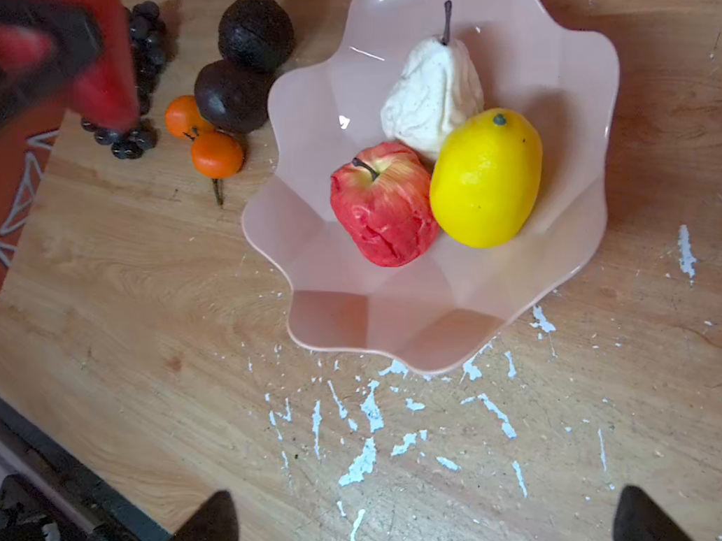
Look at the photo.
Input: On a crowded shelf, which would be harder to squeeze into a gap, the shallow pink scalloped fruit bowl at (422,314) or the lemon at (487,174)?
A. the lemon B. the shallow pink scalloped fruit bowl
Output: B.
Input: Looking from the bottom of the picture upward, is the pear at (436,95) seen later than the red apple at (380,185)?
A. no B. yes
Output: B.
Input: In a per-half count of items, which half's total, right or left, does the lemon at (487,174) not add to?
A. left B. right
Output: A.
